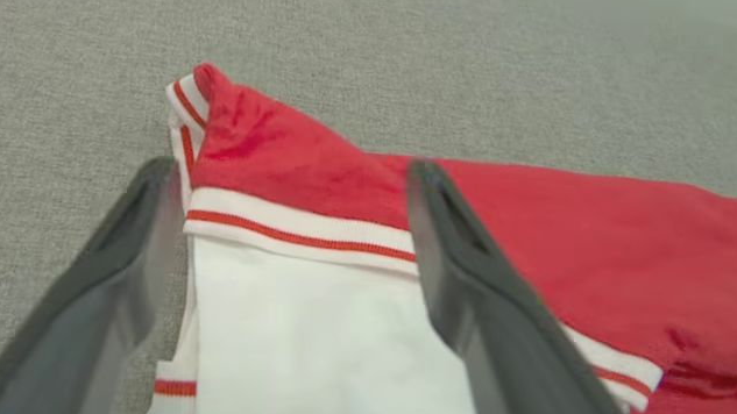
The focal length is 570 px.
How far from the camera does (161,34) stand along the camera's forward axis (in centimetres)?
26.4

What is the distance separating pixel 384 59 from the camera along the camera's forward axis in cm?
30.8

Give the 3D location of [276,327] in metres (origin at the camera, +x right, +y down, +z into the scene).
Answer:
(-0.028, 0.036, 0.174)

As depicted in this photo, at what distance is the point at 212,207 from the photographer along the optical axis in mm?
188

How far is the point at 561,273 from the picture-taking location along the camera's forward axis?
0.230 meters

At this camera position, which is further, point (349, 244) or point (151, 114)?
point (151, 114)

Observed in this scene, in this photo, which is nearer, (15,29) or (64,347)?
(64,347)

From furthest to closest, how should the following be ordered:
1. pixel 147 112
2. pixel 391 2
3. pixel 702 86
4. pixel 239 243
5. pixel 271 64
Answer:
1. pixel 702 86
2. pixel 391 2
3. pixel 271 64
4. pixel 147 112
5. pixel 239 243

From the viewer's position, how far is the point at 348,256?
0.197 metres

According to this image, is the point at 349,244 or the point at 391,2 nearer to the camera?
the point at 349,244

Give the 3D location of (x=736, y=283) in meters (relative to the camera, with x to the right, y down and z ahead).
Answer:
(0.145, 0.029, 0.252)

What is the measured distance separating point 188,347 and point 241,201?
5.4 cm

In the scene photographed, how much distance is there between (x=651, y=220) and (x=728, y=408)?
7.5cm

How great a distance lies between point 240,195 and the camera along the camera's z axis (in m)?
0.194

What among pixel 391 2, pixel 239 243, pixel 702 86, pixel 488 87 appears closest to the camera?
pixel 239 243

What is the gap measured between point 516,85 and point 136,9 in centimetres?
21.3

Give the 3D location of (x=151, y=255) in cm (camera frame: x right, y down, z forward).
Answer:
(-3.3, 0.8, 8.4)

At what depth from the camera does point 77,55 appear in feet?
0.778

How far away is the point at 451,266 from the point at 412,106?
21.3 centimetres

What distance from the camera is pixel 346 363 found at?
0.580 ft

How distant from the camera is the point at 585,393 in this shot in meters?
0.069

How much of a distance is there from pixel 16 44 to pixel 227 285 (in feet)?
0.525
